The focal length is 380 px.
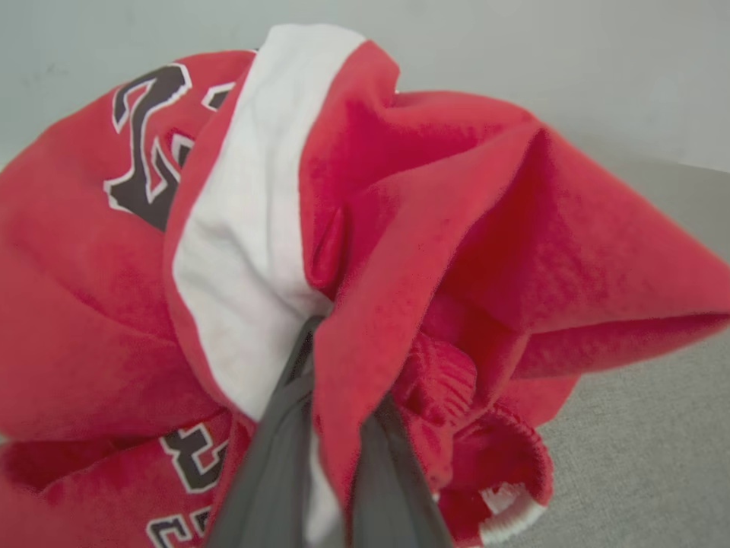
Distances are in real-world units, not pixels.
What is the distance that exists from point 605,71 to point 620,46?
1.19 inches

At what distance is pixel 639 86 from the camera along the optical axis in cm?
51.8

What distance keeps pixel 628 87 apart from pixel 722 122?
218 mm

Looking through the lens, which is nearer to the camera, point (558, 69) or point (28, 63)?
point (28, 63)

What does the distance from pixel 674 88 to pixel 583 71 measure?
15.4 cm

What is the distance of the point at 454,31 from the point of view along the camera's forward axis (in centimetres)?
42.1

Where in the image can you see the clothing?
(63, 327)

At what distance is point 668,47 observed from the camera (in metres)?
0.475

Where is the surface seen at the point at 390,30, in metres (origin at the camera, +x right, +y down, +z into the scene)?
(0.025, -0.254, 0.407)

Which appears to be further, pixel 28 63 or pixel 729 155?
pixel 729 155

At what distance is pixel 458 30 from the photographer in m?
0.420

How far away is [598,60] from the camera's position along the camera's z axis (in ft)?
1.567

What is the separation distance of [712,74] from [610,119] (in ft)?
0.427

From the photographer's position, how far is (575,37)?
0.448 metres

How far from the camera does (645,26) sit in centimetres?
44.8

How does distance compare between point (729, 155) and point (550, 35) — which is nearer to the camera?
point (550, 35)

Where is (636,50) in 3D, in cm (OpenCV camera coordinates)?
(32.5, -26.7, 47.3)

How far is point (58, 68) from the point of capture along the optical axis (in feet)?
1.203
